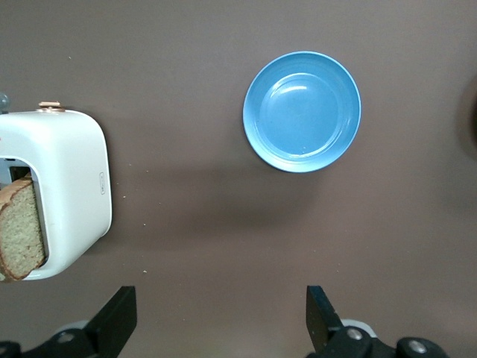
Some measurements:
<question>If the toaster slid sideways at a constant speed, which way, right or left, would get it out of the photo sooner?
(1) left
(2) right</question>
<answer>1</answer>
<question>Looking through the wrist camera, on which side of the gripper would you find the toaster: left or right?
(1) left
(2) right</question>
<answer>1</answer>
